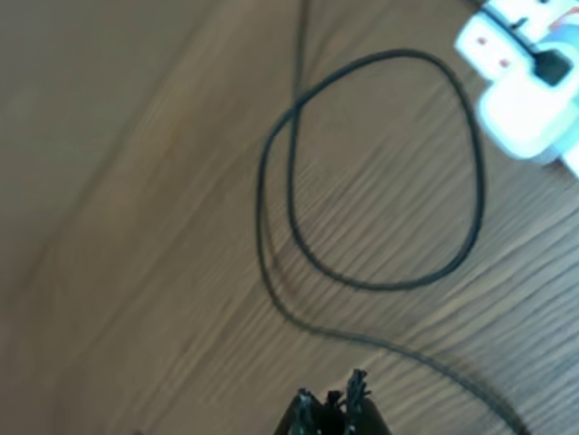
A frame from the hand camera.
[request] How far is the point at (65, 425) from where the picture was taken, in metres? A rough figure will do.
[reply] approx. 0.68 m
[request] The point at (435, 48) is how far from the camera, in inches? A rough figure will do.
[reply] approx. 15 in
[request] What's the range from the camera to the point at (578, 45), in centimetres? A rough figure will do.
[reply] approx. 26 cm
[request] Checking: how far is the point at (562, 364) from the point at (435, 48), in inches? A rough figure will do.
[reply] approx. 9 in
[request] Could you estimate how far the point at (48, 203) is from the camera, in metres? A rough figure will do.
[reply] approx. 0.70 m
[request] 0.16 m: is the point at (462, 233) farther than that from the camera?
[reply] yes
